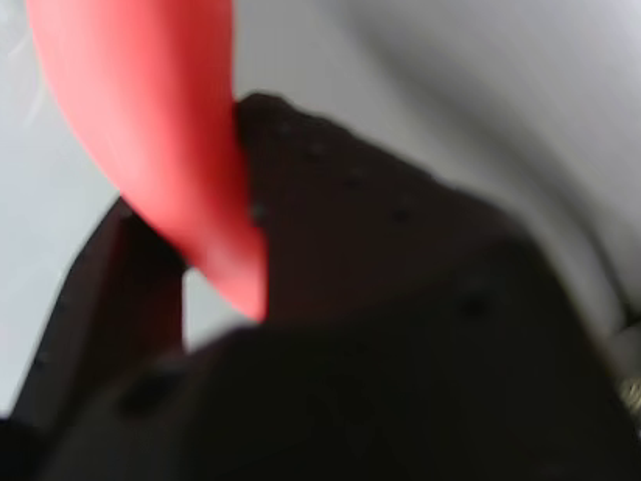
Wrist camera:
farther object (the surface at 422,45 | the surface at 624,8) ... the surface at 422,45
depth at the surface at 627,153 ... 11 inches
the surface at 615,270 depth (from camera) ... 13 inches
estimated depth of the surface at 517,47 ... 11 inches
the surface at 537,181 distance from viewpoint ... 13 inches
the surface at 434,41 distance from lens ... 13 inches
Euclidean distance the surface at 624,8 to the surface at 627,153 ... 3 inches
